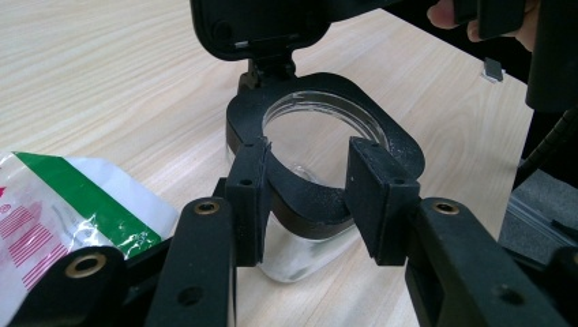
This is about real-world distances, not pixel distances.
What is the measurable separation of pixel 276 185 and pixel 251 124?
0.025 metres

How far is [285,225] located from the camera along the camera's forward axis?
113 millimetres

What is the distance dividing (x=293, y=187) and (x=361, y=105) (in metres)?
0.064

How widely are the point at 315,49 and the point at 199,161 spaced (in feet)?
0.637

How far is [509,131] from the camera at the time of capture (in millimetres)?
302

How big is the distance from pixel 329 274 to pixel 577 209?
150.1 centimetres

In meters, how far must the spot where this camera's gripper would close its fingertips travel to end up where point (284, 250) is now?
0.037

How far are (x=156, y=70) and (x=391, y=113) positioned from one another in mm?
218

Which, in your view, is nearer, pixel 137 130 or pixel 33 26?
pixel 137 130

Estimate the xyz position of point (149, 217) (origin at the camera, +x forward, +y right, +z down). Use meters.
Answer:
(0.112, -0.053, 0.020)

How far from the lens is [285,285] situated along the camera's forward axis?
0.551ft

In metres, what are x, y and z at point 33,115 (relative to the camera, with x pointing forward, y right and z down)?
(0.204, -0.178, -0.034)

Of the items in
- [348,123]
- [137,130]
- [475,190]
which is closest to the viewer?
[348,123]

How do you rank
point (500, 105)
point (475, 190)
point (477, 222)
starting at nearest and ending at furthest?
point (477, 222) → point (475, 190) → point (500, 105)

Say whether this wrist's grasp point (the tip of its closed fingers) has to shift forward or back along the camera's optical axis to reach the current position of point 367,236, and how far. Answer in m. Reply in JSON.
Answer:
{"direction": "back", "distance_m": 0.026}

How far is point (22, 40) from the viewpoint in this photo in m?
0.247

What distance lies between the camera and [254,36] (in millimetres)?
136

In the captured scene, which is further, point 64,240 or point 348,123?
point 348,123

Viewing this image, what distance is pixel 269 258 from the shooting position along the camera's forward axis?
0.147 m

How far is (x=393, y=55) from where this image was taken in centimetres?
35.1

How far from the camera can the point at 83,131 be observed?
20.4 centimetres

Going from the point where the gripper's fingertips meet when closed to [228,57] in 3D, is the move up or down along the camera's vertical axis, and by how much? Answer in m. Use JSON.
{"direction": "up", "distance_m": 0.055}

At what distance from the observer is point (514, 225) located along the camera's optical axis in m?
1.060

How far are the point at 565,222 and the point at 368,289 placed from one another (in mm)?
1373

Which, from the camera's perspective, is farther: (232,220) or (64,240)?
(64,240)

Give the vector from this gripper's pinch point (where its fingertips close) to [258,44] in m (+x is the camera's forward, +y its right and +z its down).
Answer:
(0.026, -0.024, -0.064)

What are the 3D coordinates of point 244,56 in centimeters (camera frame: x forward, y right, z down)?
(13.7, -2.1, -5.0)
